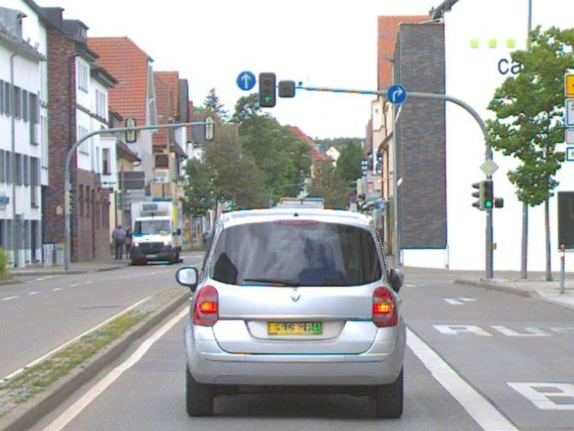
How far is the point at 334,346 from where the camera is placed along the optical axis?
22.0 m

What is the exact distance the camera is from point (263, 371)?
21979 millimetres

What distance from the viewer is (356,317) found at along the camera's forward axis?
2202 centimetres

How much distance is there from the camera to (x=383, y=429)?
21.5 metres

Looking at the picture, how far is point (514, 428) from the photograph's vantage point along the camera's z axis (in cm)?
2192

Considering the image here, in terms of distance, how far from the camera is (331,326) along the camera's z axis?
21.9 meters
